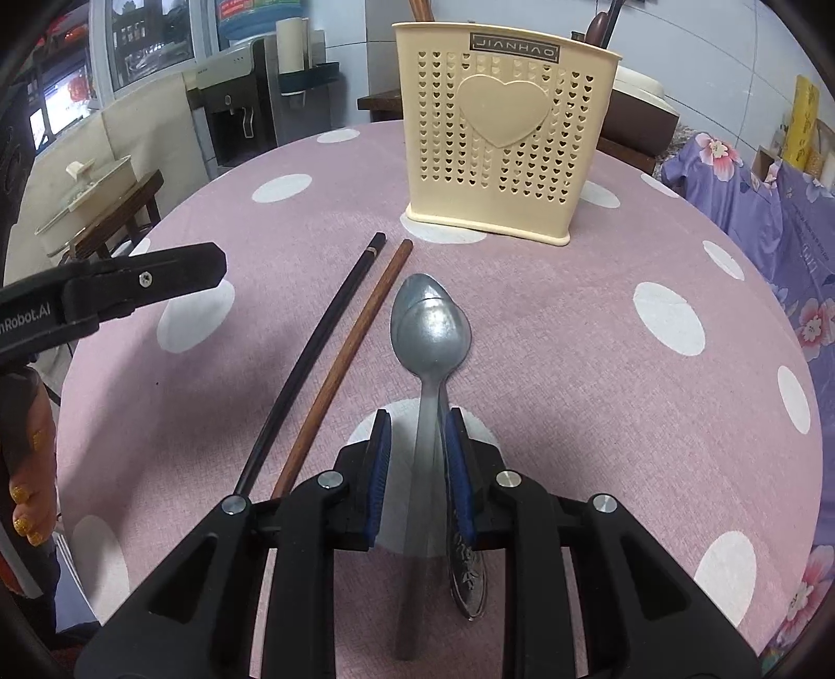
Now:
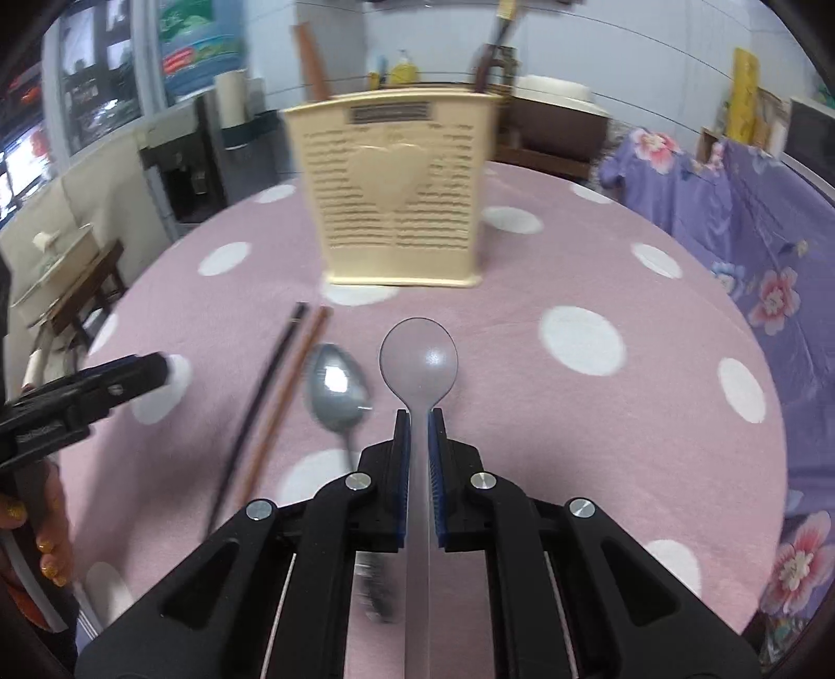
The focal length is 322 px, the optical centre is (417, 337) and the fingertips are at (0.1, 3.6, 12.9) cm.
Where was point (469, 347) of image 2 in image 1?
[568, 304]
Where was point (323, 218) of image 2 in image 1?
[419, 144]
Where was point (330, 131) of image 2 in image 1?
[445, 53]
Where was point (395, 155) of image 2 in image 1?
[511, 90]
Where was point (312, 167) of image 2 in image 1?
[419, 87]
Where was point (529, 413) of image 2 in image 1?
[628, 380]
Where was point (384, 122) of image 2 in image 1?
[505, 54]
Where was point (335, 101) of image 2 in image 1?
[456, 23]
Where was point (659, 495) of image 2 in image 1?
[735, 486]
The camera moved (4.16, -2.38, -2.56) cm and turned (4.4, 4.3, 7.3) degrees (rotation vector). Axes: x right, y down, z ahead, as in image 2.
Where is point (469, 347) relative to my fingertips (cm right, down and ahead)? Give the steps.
Same point in image 1: (568, 304)
Lens distortion: too large to triangulate
Estimated depth ≈ 21.8 cm
Right of the camera = (x - centre x) * depth / focal length = (469 - 417) * 21.8 / 322 = 3.5 cm
Down from the camera = (y - centre y) * depth / focal length = (347 - 337) * 21.8 / 322 = 0.7 cm
From the fingertips = (right, down, depth) - fingertips = (3.5, 0.7, 21.8) - (0.1, 3.6, 12.9) = (3.4, -2.9, 8.9) cm
Between the fingers? no
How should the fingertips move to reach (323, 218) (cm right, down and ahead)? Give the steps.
Same point in image 1: (419, 144)
Lens distortion: too large to triangulate
Estimated depth ≈ 22.9 cm
Right of the camera ≈ -7.3 cm
Down from the camera ≈ -9.2 cm
From the fingertips = (right, down, depth) - fingertips = (-7.3, -9.2, 22.9) - (0.1, 3.6, 12.9) = (-7.4, -12.8, 10.0) cm
Between the fingers? no
